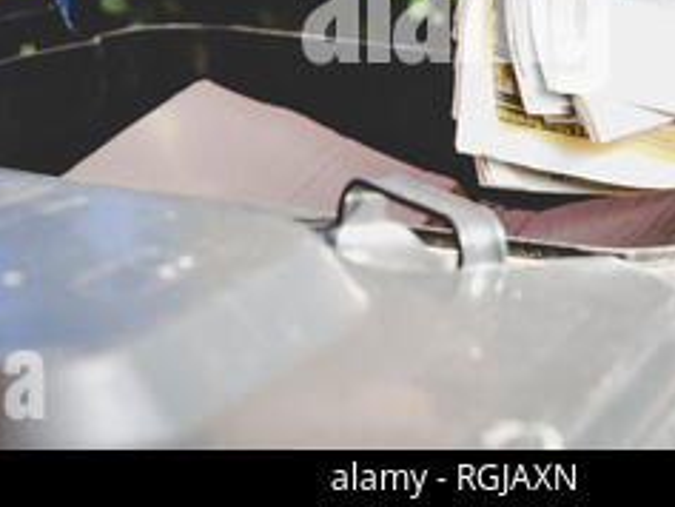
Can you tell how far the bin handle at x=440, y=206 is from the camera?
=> approximately 3.2 ft
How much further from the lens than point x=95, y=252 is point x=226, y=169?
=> approximately 1.2 ft
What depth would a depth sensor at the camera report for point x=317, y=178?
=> approximately 4.3 ft
